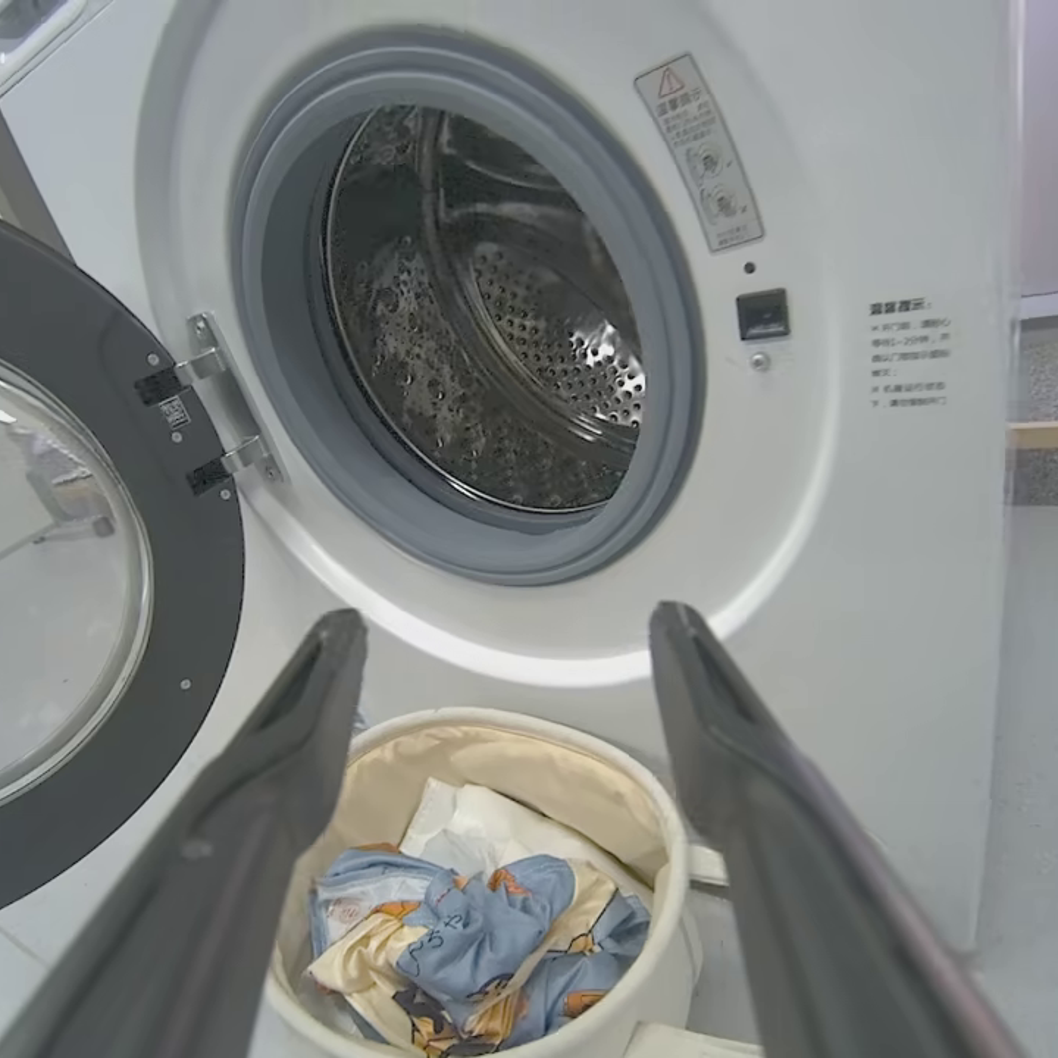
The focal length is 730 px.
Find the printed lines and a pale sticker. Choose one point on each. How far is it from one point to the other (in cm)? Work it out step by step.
Printed lines: pixel (908, 353), depth ≈ 29.0 cm
Pale sticker: pixel (701, 155), depth ≈ 30.5 cm
Difference across the image ≈ 11.8 cm
Depth difference = 30.5 − 29.0 = 1.5 cm
Straight-line distance = √(difference across the image² + depth difference²) = √(11.8² + 1.5²) = 11.9 cm
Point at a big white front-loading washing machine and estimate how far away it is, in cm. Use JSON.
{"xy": [895, 588], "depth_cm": 34.8}
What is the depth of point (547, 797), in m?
0.547
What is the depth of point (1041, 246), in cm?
100.8
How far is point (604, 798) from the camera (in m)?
0.498
